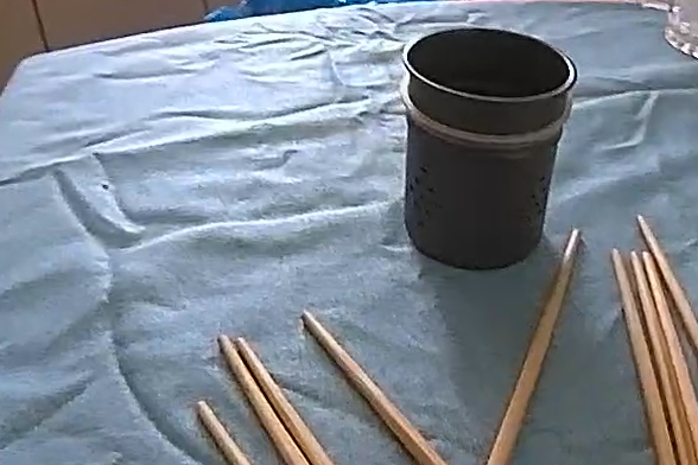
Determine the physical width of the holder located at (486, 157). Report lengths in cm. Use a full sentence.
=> The physical width of the holder located at (486, 157) comes out to 7.2 centimetres.
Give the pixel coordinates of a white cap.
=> I don't see a white cap.
